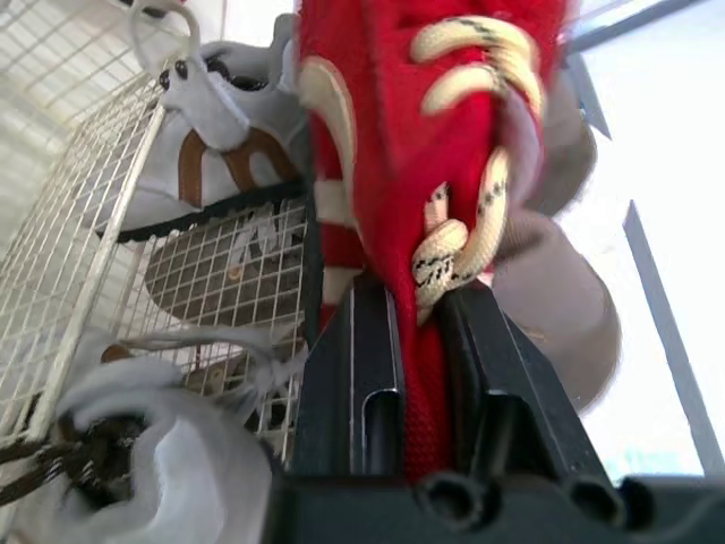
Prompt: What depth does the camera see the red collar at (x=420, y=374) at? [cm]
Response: Approximately 7.2 centimeters.

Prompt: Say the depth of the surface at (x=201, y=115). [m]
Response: 0.198 meters.

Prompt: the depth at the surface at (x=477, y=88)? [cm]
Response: The depth is 7.1 centimeters.

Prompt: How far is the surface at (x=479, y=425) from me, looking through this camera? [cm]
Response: 6.4 centimeters, roughly.

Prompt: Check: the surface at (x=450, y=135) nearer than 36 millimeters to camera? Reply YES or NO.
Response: NO

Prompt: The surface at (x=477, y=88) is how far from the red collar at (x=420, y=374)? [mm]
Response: approx 47 millimeters

